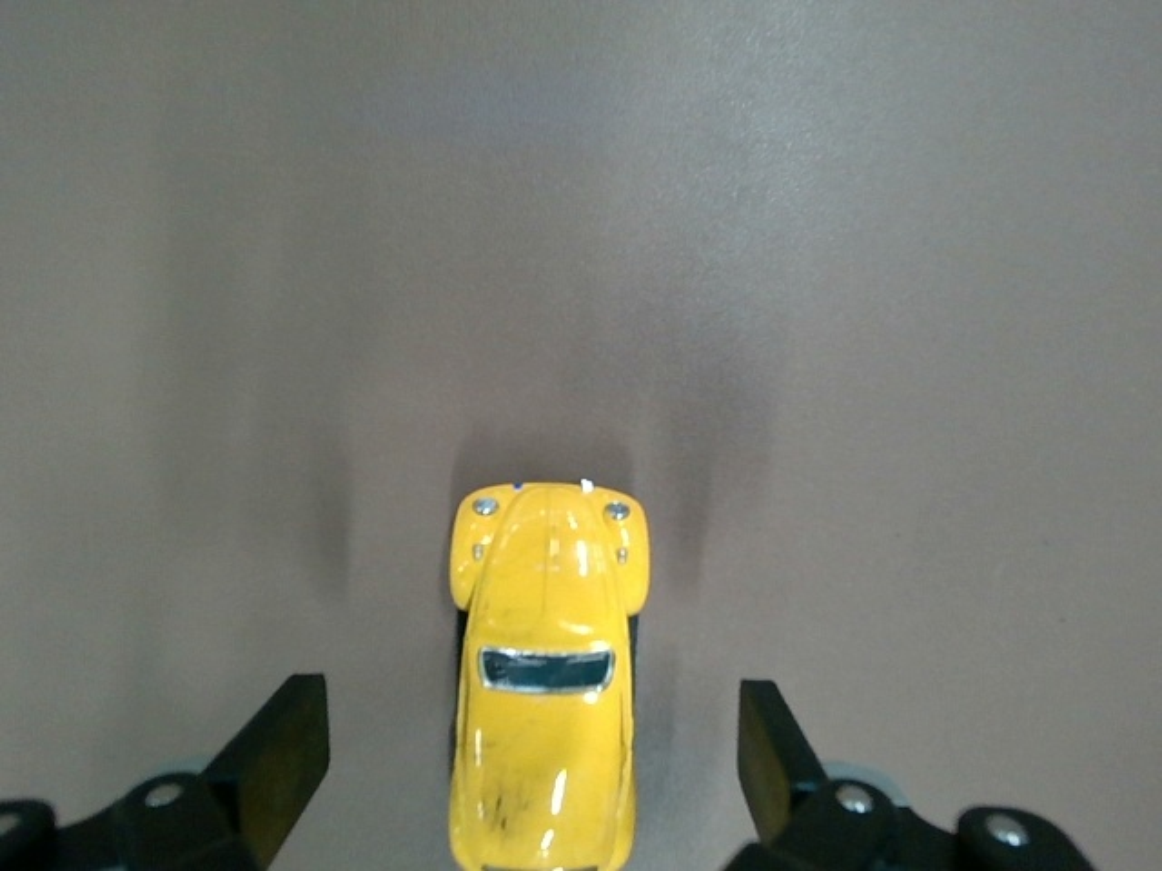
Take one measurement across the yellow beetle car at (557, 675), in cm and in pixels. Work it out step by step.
True span ≈ 3.7 cm
Edges: (459, 675), (631, 676)
Span in pixels = √((631 - 459)² + (676 - 675)²) = 172 px
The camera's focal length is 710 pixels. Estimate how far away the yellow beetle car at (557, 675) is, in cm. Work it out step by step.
Depth = focal length × true span / span in pixels = 710 × 3.7 / 172 = 15.3 cm
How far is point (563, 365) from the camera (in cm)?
17.5
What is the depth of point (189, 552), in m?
0.173
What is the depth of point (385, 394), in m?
0.173
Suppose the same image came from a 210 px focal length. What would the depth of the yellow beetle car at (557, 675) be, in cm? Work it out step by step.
Depth = focal length × true span / span in pixels = 210 × 3.7 / 172 = 4.5 cm
